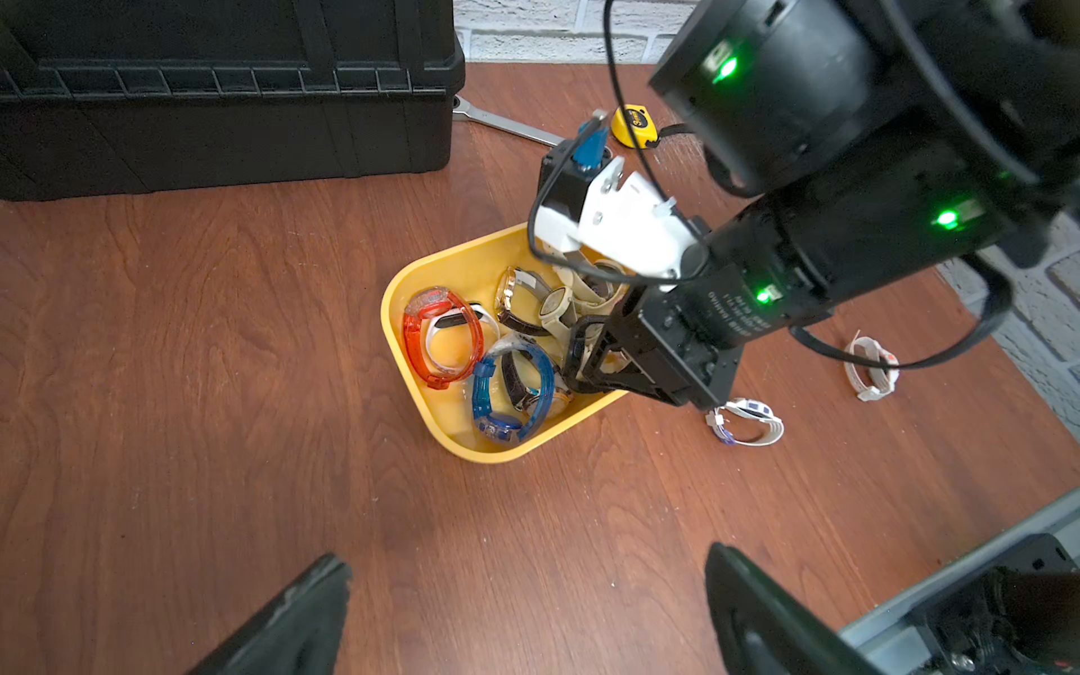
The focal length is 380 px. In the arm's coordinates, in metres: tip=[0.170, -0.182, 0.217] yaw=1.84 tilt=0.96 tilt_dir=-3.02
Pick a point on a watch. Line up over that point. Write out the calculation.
Watch: pixel (500, 427)
Where the gripper would land: (477, 553)
Error right in the picture: about 0.012 m
Error up in the picture: about 0.083 m
Picture right, in the arm's axes = (cos(yaw), sin(yaw)) = (cos(1.84), sin(1.84)) = (-0.266, 0.964)
Picture up, in the arm's axes = (-sin(yaw), cos(yaw)) = (-0.964, -0.266)
Move = error right * picture right + error up * picture up = 0.012 * (-0.266, 0.964) + 0.083 * (-0.964, -0.266) = (-0.083, -0.011) m
Target = tip + move = (0.170, -0.182) + (-0.083, -0.011) = (0.087, -0.193) m
Length of the move = sqrt((-0.083)^2 + (-0.011)^2) = 0.084 m
Lined up before the move (within 0.02 m)? 0.084 >= 0.02, so no
